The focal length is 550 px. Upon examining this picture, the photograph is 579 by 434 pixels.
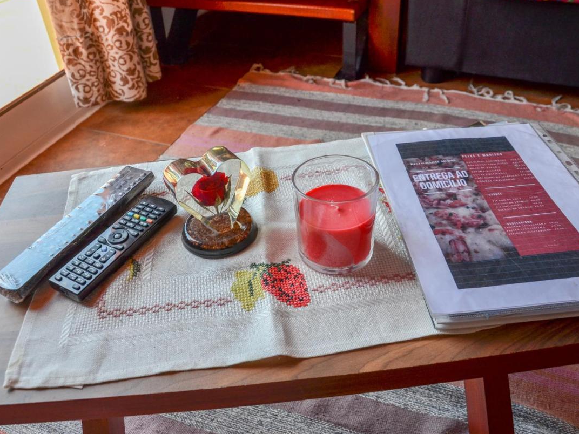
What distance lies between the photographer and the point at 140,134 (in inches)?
61.4

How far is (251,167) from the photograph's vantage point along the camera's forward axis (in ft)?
2.58

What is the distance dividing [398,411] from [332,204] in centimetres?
44

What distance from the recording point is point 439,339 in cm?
54

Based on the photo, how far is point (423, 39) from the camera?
161 cm

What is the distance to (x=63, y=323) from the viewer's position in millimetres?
567

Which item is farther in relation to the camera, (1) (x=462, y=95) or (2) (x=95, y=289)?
(1) (x=462, y=95)

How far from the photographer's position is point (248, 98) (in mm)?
1693

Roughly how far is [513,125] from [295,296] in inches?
16.9

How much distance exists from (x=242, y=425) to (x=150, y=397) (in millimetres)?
384

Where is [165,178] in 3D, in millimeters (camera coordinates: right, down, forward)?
(-153, -47, 667)

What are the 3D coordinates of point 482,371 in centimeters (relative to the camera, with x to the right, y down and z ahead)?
(18, 15, 53)

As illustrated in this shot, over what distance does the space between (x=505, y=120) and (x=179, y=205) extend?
3.72ft

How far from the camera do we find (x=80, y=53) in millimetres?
1508

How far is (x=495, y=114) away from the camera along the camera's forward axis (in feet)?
5.08

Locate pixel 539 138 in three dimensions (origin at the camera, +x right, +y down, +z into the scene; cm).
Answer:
(34, -11, 76)

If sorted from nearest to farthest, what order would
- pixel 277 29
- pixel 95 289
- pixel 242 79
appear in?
pixel 95 289, pixel 242 79, pixel 277 29

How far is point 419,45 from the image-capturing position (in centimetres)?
162

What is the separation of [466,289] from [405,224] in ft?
0.37

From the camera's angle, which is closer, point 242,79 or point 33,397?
point 33,397

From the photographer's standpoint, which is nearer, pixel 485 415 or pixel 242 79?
pixel 485 415

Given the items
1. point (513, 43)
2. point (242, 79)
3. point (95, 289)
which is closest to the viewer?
point (95, 289)

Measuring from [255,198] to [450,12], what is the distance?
1090mm
